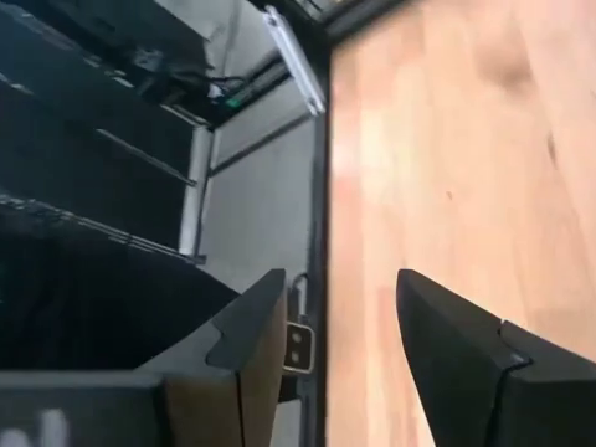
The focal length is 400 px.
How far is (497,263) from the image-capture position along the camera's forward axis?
1.026 feet

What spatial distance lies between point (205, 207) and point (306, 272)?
2.093 m

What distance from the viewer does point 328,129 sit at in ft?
1.740

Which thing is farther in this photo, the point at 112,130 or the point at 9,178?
the point at 112,130

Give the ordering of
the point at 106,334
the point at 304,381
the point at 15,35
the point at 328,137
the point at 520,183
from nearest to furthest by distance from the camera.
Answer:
the point at 520,183, the point at 304,381, the point at 328,137, the point at 106,334, the point at 15,35

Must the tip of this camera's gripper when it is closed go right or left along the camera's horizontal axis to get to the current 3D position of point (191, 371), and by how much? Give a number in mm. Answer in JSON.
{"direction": "left", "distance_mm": 29}

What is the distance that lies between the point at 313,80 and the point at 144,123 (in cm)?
225.0

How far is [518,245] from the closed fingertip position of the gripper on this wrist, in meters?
0.253

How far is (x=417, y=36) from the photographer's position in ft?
1.550

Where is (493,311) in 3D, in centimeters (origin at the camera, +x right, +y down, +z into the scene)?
(15.0, 6.7, 30.2)

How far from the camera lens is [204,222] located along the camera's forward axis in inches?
95.20

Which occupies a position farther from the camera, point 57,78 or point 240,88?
point 57,78

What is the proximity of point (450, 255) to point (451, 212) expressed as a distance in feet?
0.131

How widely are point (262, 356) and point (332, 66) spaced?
577mm

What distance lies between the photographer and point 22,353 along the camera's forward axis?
0.574 meters

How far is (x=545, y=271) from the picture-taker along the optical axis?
285 millimetres

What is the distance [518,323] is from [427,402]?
0.800 feet

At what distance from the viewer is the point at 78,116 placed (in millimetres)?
2229

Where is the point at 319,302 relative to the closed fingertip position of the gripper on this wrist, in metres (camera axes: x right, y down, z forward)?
(0.009, 0.065, 0.315)

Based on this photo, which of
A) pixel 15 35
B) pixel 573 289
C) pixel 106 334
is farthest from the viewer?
pixel 15 35

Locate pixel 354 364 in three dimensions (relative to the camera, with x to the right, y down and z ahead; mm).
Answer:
(54, 133, 376)

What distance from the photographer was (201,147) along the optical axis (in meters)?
2.719

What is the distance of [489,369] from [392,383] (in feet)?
1.003

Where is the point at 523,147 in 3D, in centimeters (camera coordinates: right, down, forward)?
(19.0, -6.4, 33.0)

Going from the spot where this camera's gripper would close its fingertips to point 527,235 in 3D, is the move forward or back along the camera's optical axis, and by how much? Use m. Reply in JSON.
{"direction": "forward", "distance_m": 0.195}

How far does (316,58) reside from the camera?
583 mm

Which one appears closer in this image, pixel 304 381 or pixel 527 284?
pixel 527 284
